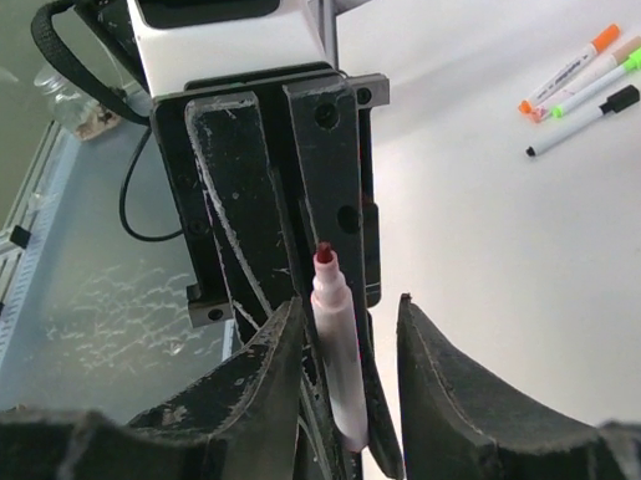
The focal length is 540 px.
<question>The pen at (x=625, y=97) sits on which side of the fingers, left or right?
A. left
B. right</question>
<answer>B.</answer>
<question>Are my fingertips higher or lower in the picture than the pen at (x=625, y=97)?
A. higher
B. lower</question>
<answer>B.</answer>
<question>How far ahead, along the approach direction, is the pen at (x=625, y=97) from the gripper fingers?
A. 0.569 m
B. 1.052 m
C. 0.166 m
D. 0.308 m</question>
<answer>D.</answer>
